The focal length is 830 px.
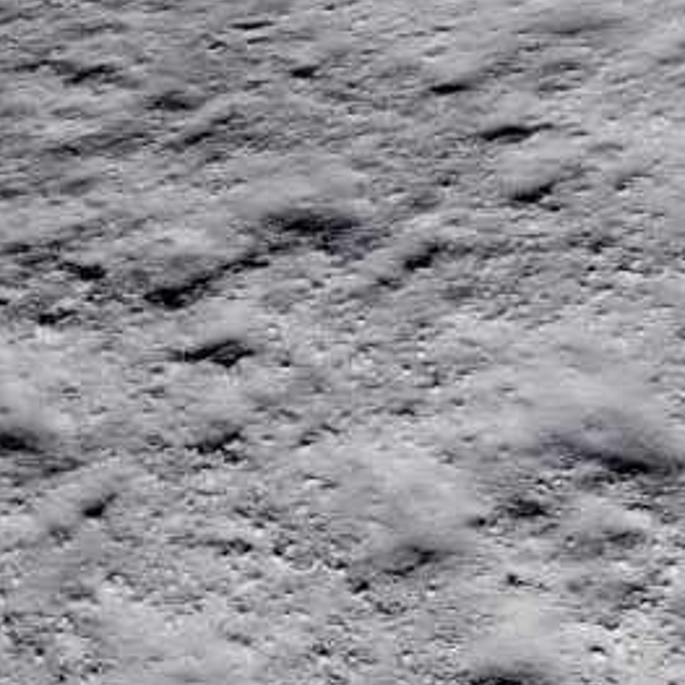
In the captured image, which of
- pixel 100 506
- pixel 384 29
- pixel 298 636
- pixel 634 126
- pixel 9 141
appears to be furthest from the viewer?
pixel 9 141

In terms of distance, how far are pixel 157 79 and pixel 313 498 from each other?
7.77 meters

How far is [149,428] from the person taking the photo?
8.50 m

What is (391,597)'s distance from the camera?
23.2 ft

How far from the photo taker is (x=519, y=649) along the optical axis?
6702 mm

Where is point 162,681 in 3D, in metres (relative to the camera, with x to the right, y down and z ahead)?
(-1.49, 2.66, 7.01)

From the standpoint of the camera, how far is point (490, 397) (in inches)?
312

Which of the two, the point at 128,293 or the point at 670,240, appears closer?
the point at 670,240

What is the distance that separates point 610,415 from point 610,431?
15 cm

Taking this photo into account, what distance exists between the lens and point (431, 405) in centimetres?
800

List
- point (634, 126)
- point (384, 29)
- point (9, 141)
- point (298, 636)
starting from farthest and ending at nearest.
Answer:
point (9, 141) → point (384, 29) → point (634, 126) → point (298, 636)

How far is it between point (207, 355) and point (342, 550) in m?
2.62

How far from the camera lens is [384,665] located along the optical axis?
6.80 metres

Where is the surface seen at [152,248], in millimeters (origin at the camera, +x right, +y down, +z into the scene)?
(-2400, -1196, 10157)

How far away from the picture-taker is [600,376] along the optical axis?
25.6ft

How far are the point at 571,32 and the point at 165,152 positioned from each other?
5496mm

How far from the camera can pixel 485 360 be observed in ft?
26.7

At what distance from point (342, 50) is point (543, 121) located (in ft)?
11.0

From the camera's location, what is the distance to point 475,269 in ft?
28.8

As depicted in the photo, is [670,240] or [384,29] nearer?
[670,240]

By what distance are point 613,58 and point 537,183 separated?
211 cm

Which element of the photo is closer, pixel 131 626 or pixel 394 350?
pixel 131 626

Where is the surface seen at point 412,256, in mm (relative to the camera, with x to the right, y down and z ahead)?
(700, -965, 9067)
